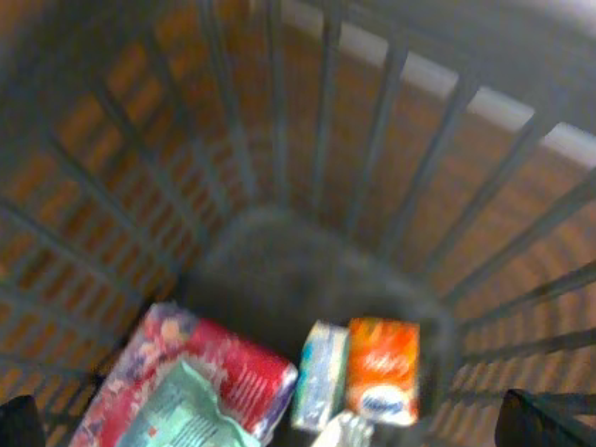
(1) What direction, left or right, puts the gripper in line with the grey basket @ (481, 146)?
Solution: Right.
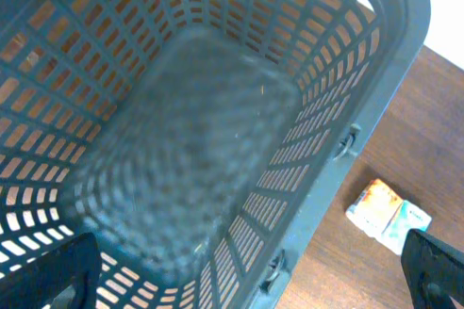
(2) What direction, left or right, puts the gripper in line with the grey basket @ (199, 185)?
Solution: Left.
